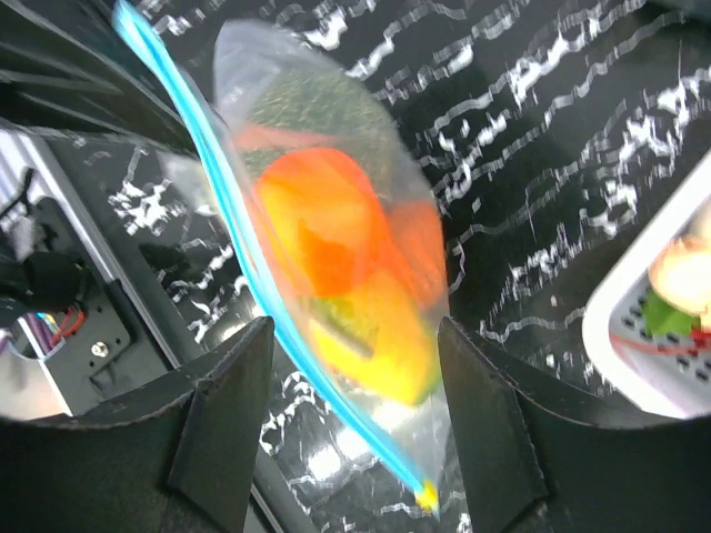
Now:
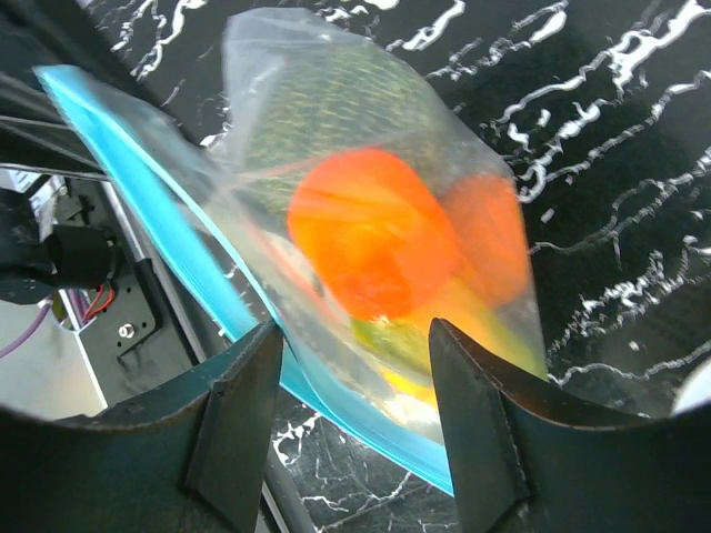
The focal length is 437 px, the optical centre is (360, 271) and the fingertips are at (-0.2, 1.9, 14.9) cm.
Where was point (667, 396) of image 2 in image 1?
[576, 339]
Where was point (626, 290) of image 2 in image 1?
[542, 256]
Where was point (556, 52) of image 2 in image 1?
[468, 76]
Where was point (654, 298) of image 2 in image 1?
[564, 259]
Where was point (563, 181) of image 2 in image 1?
[485, 178]
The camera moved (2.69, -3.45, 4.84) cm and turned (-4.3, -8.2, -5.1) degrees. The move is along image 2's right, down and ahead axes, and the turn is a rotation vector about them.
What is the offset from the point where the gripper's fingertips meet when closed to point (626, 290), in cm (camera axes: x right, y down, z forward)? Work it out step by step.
Match in image 1: (542, 256)
Lens distortion: small
Without the rotation = (542, 256) rotated by (4.3, 8.2, 5.1) degrees = (624, 241)
Shift in y = 241 - 290 = -49 px
Pixels from centre = 241 - 271 = -30 px
Depth = (focal length * move down - pixels from centre * move ahead) / shift = (437 * (-3.45) - (-30) * 4.84) / (-49) = (-1507.65 - (-145.2)) / (-49) = -1362.45 / (-49) = 27.8 cm
Right of the camera ~ 17.1 cm
Down from the camera ~ 1.2 cm
From the fingertips = (right, down, depth) - fingertips = (17.1, 1.2, 27.8) - (-0.2, 1.9, 14.9) = (17.3, -0.7, 12.9) cm
Would the fingertips close on that exact spot? no
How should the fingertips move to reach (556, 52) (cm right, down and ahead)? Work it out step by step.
Match in image 1: (468, 76)
Lens distortion: small, but the shift is too small to rely on once the turn is undone
Estimated depth ~ 30.2 cm
Right of the camera ~ 13.7 cm
Down from the camera ~ -15.3 cm
From the fingertips = (right, down, depth) - fingertips = (13.7, -15.3, 30.2) - (-0.2, 1.9, 14.9) = (13.9, -17.2, 15.3) cm
Would the fingertips close on that exact spot? no
